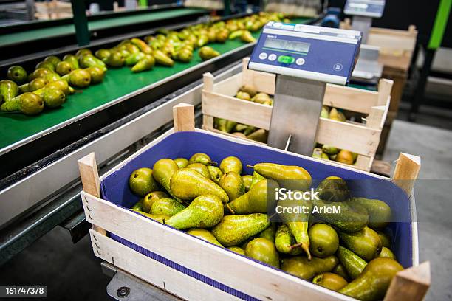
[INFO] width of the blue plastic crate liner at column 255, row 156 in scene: 26 centimetres
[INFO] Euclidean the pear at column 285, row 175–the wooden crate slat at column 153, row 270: 24 centimetres
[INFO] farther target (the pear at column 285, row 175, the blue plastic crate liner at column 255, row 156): the blue plastic crate liner
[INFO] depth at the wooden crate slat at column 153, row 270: 63 centimetres
